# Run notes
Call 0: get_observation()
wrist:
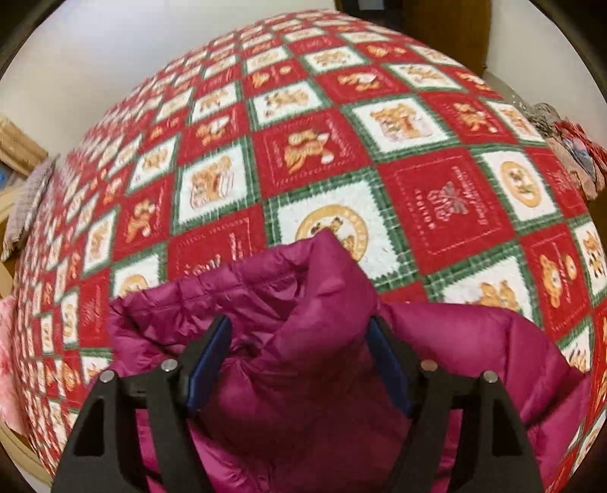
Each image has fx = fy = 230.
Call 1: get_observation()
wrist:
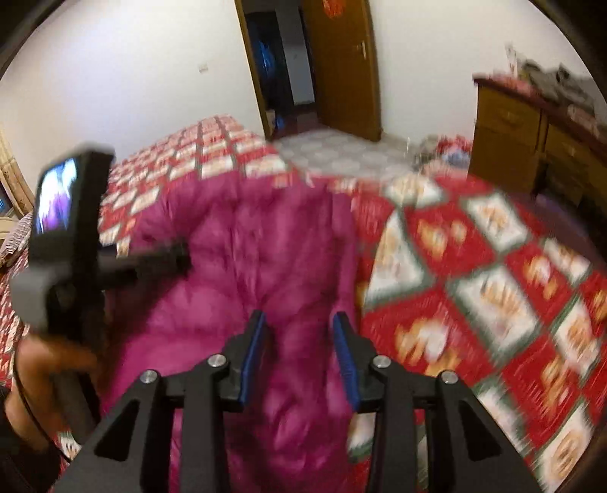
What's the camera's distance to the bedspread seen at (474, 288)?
roughly 14.2 centimeters
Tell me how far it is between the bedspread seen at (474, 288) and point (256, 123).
roughly 208.9 centimeters
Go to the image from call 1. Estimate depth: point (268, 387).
roughly 9.4 centimeters
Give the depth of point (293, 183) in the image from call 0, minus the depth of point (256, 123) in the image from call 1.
-161.1 centimeters
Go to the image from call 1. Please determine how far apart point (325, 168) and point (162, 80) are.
roughly 147.4 centimeters
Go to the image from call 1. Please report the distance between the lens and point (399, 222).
roughly 18.9 centimeters
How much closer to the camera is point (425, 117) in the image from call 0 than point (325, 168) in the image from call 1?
134.0 centimeters
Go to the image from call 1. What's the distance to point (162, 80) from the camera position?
roughly 116.3 centimeters
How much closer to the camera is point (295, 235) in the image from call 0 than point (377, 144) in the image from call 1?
153.5 centimeters
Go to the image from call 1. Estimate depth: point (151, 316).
roughly 13.1 centimeters
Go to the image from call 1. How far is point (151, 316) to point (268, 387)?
roughly 9.4 centimeters
